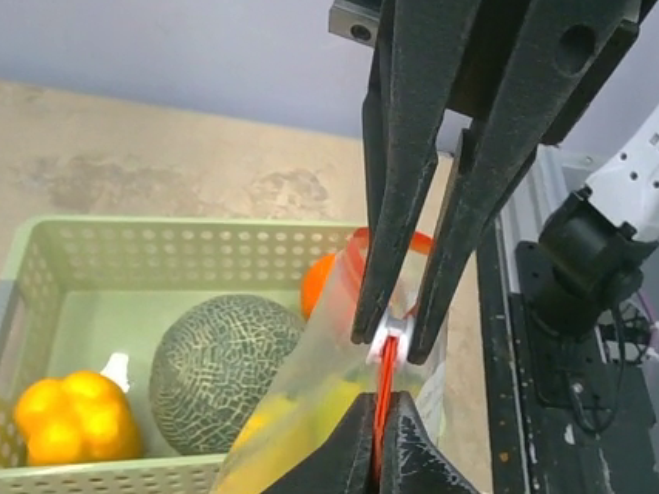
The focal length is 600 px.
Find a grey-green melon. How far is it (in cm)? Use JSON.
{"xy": [226, 392], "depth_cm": 36.3}
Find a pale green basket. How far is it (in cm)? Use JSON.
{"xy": [20, 290], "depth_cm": 42.1}
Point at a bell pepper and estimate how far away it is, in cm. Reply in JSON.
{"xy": [67, 411], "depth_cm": 36.0}
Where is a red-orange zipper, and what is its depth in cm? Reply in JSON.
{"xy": [385, 386], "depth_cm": 13.9}
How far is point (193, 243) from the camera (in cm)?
49.5
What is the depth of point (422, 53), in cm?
12.0
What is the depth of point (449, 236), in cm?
13.6
